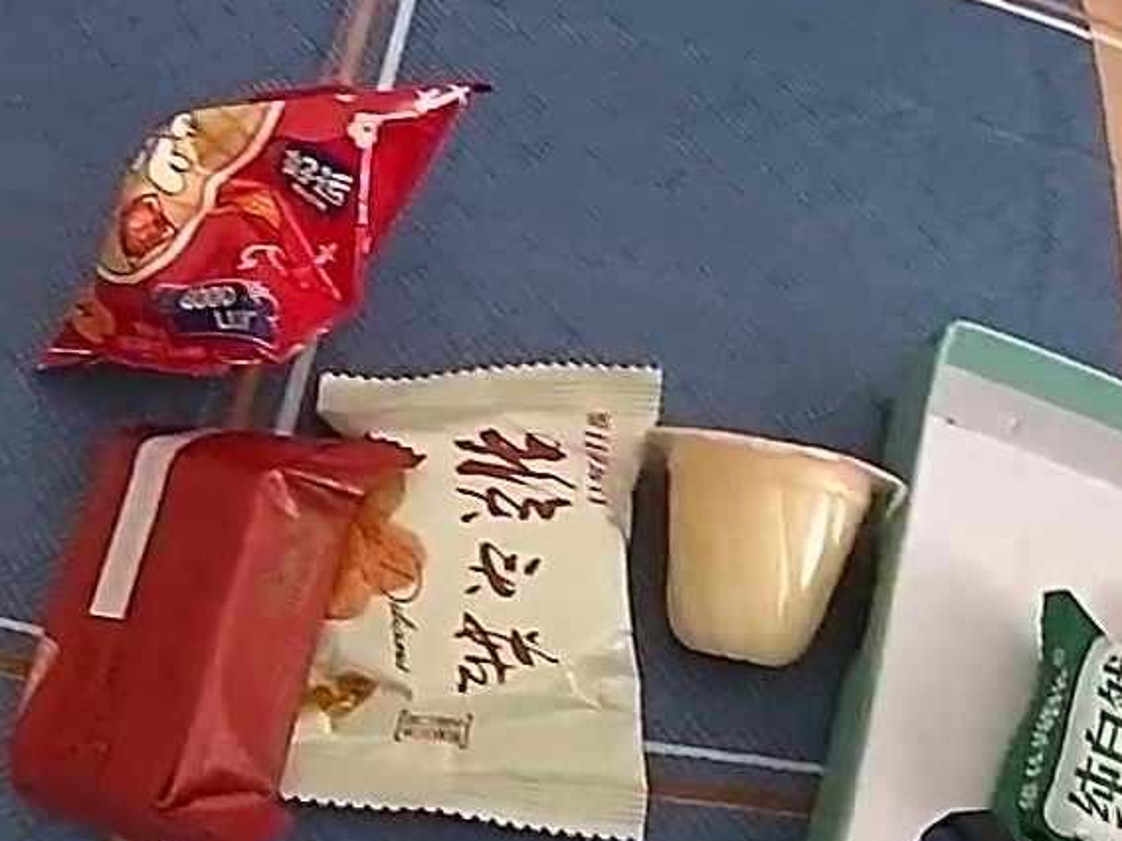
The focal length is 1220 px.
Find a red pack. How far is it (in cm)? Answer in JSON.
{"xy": [250, 214], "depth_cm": 20.5}
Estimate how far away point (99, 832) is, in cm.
20.0
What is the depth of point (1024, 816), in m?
0.20
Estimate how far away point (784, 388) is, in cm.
24.6
